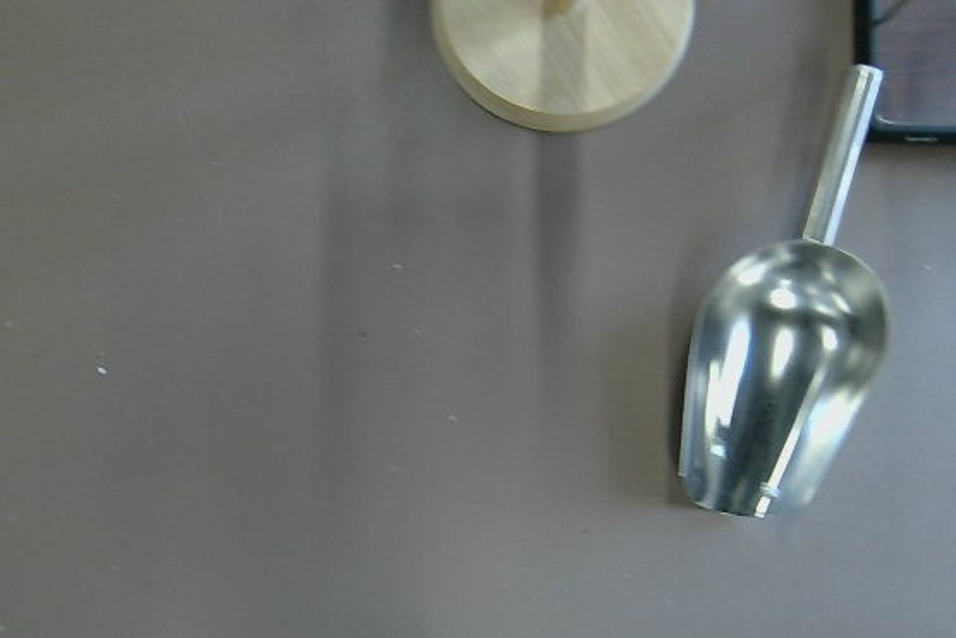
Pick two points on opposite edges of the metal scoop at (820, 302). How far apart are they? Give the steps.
Actual span ≈ 8.5 cm
Endpoints: (737, 261), (886, 336)
Apparent span = √((886 − 737)² + (336 − 261)²) = 167 px
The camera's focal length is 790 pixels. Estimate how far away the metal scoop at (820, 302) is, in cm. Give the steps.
Distance = focal length × actual span ÷ apparent span = 790 × 8.5 ÷ 167 = 40.2 cm
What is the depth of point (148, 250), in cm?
45.9
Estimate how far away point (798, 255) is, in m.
0.405
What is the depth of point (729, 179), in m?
0.453
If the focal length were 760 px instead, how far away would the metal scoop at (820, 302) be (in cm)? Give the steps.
Distance = focal length × actual span ÷ apparent span = 760 × 8.5 ÷ 167 = 38.7 cm
